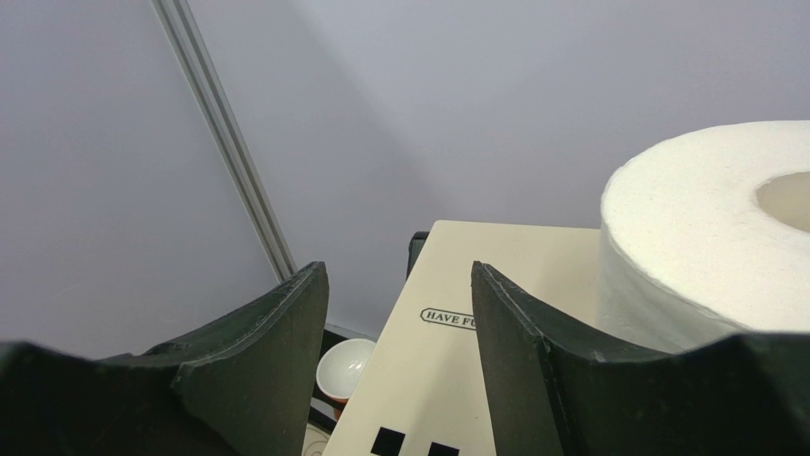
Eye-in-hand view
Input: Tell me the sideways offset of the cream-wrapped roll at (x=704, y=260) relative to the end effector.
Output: Looks like 73mm to the right.
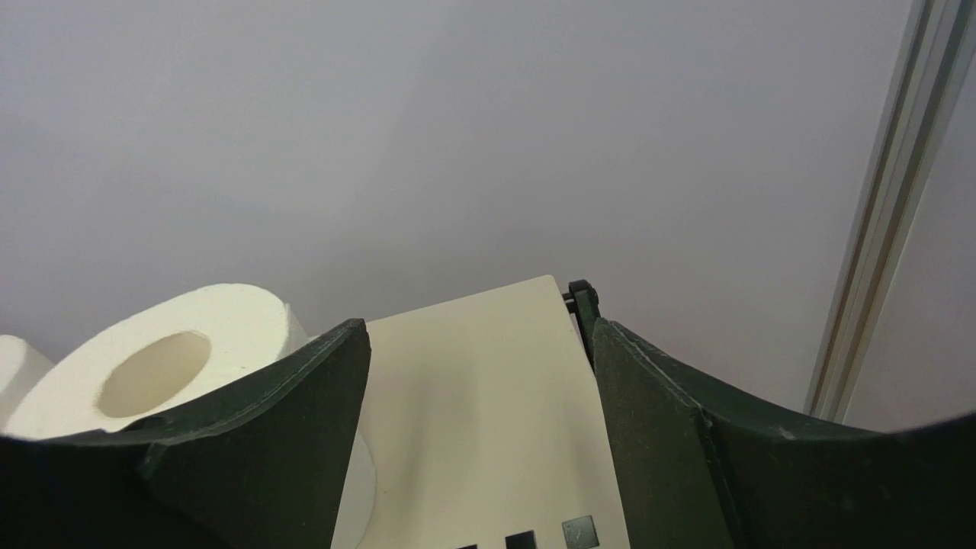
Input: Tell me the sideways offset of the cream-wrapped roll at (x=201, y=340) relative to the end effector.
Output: Looks like 107mm to the left.
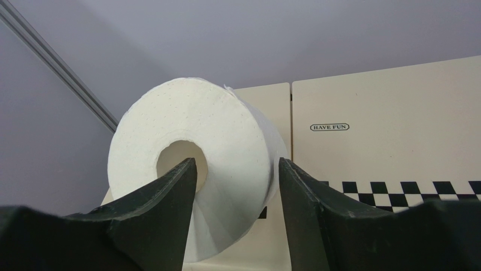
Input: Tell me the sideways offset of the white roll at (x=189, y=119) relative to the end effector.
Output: Looks like 27mm to the left.
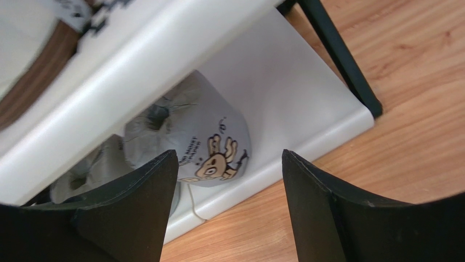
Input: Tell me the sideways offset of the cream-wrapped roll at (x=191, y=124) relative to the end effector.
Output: Looks like 32mm to the left.
